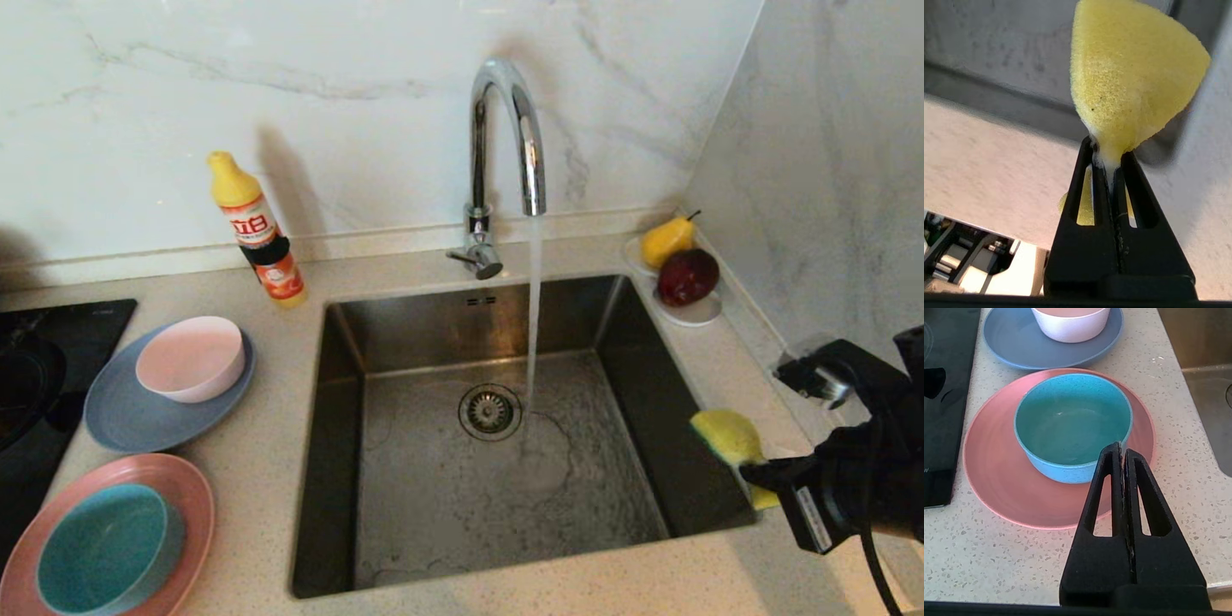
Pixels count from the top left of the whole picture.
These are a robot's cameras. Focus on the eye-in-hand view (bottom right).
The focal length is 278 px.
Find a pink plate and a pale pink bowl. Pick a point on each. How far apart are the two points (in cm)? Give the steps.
Pink plate: pixel (1006, 479), depth: about 28.5 cm
Pale pink bowl: pixel (1070, 323), depth: about 35.5 cm
Difference across the image: about 20.6 cm
Depth difference = 35.5 - 28.5 = 7.0 cm
Straight-line distance = sqrt(difference across the image^2 + depth difference^2) = sqrt(20.6^2 + 7.0^2) = 21.8 cm
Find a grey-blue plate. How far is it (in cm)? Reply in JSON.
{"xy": [1019, 344], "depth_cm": 38.0}
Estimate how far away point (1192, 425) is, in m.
0.323
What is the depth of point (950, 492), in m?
0.288
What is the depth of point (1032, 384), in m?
0.333
